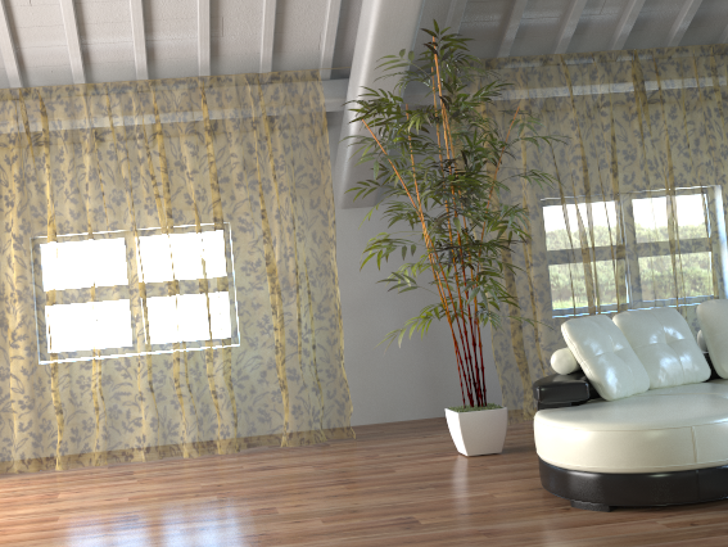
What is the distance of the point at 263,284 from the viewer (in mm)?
14241

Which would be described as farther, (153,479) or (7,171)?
(7,171)

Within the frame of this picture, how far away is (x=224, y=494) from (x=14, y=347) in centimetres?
995

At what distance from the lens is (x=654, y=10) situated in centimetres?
809

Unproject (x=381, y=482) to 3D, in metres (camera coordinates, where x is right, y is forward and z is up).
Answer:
(0.09, 6.07, -1.10)

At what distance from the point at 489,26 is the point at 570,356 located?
122 inches

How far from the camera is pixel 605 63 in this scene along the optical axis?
511 inches

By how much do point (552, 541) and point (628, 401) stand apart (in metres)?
1.27

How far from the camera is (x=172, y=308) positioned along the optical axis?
68.3 ft

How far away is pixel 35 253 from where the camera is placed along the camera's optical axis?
1462cm

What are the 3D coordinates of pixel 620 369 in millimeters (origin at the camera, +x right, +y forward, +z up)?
(1249, 5665, -464)

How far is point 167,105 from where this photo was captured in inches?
575

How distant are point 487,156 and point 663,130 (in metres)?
7.41

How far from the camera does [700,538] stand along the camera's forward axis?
431 centimetres

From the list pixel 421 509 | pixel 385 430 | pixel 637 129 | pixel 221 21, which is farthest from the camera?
pixel 637 129

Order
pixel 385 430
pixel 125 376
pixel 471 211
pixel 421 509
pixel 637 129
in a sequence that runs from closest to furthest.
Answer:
pixel 421 509 < pixel 471 211 < pixel 385 430 < pixel 637 129 < pixel 125 376

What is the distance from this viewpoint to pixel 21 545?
5.14 meters

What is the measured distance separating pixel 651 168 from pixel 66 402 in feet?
26.1

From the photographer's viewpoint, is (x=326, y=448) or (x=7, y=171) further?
(x=7, y=171)

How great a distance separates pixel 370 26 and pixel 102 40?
1.85 m

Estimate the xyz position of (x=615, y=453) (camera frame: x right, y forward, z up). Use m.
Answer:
(1.04, 4.84, -0.75)

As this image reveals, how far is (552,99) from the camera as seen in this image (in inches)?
530

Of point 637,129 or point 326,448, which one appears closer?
point 326,448
